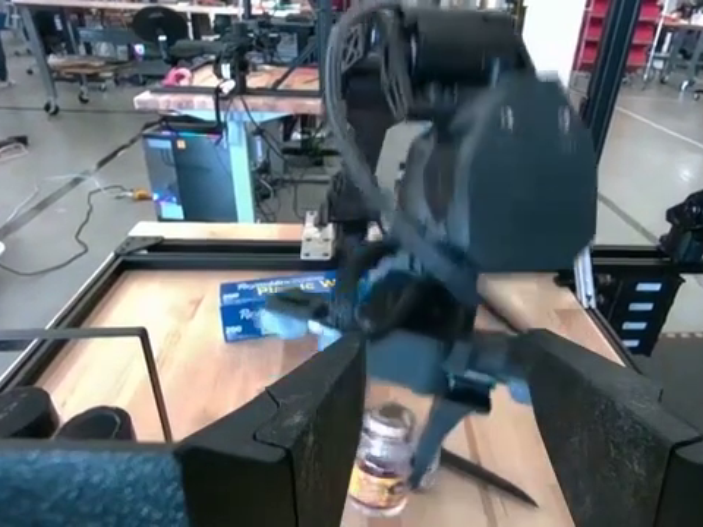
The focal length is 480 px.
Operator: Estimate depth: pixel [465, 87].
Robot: 0.24 m
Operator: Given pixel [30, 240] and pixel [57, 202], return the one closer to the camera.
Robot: Pixel [30, 240]
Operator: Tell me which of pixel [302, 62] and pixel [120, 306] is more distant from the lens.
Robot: Pixel [302, 62]
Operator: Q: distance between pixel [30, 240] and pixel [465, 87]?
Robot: 2.87 m
